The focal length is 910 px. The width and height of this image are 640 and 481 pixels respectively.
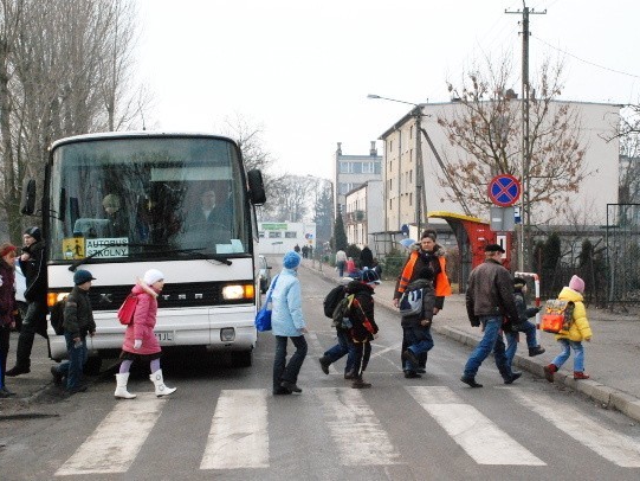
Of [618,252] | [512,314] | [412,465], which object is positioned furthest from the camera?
[618,252]

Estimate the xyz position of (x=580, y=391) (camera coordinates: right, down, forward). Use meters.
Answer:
(3.13, 1.81, 10.94)

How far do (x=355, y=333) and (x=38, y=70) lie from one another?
2108cm

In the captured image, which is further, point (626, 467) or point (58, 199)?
point (58, 199)

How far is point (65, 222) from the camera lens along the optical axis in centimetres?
1135

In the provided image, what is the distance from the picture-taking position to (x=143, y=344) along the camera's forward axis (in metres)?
10.3

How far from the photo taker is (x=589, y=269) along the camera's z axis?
24.2 m

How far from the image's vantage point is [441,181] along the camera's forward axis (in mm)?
31144

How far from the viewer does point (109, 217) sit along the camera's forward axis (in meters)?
11.4

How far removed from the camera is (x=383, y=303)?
29.2 metres

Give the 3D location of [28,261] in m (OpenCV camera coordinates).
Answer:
(-3.95, 0.28, 12.33)

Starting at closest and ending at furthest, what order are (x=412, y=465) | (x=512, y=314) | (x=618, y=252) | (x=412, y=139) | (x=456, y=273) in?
(x=412, y=465) < (x=512, y=314) < (x=618, y=252) < (x=456, y=273) < (x=412, y=139)

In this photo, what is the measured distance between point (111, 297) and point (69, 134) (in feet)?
69.1

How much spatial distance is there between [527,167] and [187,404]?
1776 cm

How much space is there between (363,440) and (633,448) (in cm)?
233

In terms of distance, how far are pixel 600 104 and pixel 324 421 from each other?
5409 centimetres

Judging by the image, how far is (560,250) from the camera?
92.8ft

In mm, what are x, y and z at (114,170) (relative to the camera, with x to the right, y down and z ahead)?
(-2638, -902, 11637)

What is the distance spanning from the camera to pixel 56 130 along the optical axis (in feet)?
98.4

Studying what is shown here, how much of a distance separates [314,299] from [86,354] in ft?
69.6

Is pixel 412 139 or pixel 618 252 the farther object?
pixel 412 139

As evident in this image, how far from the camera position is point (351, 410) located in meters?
9.41
